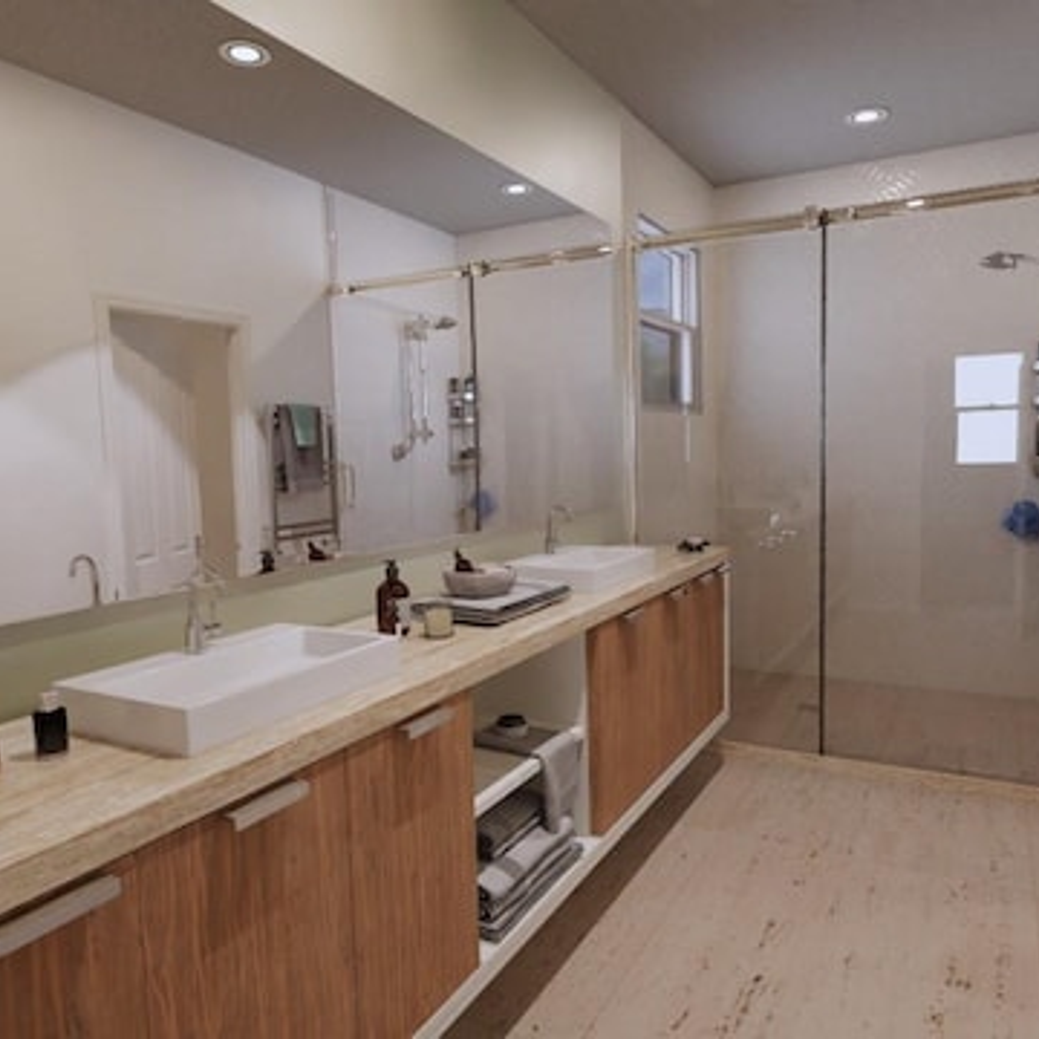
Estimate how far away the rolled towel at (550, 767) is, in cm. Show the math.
Edges: (475, 772), (583, 772)
Real size ≈ 28.3 cm
Size in pixels = 583 - 475 = 108 px
Focal length ≈ 850 px
Distance from the camera = focal length · real size / size in pixels = 850 · 28.3 / 108 = 222.7 cm
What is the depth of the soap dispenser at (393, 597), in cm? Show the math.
Edges: (397, 562), (378, 631)
Real size ≈ 17.1 cm
Size in pixels = √((397 - 378)² + (631 - 562)²) = 72 px
Distance from the camera = focal length · real size / size in pixels = 850 · 17.1 / 72 = 201.9 cm
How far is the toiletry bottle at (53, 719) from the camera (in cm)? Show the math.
Edges: (47, 690), (53, 756)
Real size ≈ 10.0 cm
Size in pixels = √((53 - 47)² + (756 - 690)²) = 66 px
Distance from the camera = focal length · real size / size in pixels = 850 · 10.0 / 66 = 128.8 cm
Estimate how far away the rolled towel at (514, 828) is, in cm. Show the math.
Edges: (476, 847), (544, 797)
Real size ≈ 20.7 cm
Size in pixels = √((544 - 476)² + (847 - 797)²) = 84 px
Distance from the camera = focal length · real size / size in pixels = 850 · 20.7 / 84 = 209.5 cm
